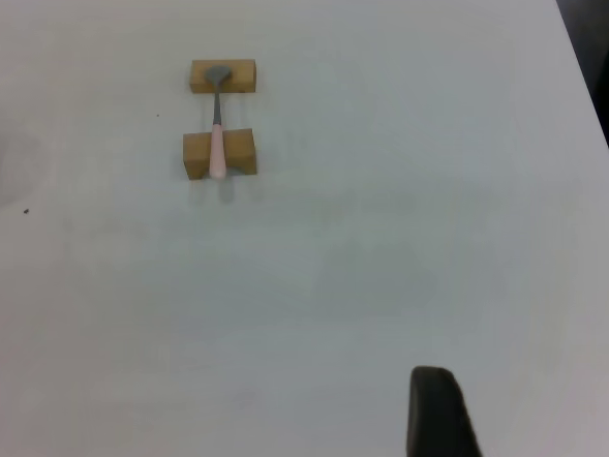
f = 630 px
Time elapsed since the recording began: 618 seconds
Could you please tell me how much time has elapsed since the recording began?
618 seconds
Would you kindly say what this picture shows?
It shows a small utensil with a grey head and a pink handle lying across two wooden blocks on a pale surface.
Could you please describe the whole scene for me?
A pale, slightly reflective tabletop fills most of the view, with two wooden blocks supporting a small spoon-like utensil that has a pink handle. A dark gripper finger comes in from the bottom edge, and a dark area is visible at the upper right. The rest of the surface is mostly empty, apart from a few small specks.
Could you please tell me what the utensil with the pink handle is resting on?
It is resting across two wooden blocks.
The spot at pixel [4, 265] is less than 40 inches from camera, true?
yes
